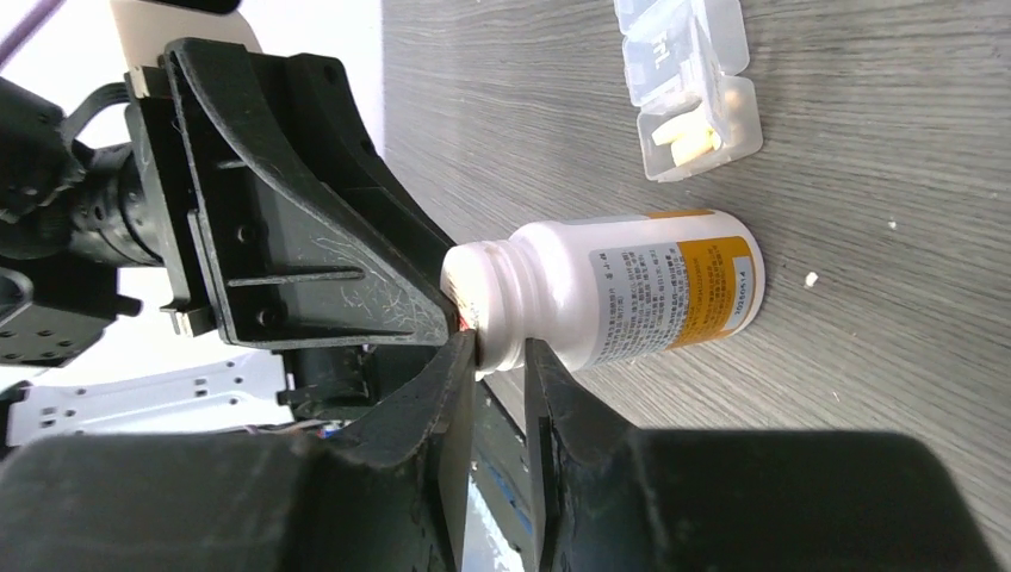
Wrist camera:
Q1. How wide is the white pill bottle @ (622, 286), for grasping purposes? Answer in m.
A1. roughly 0.046m

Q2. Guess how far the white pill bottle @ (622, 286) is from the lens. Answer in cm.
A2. roughly 15.3cm

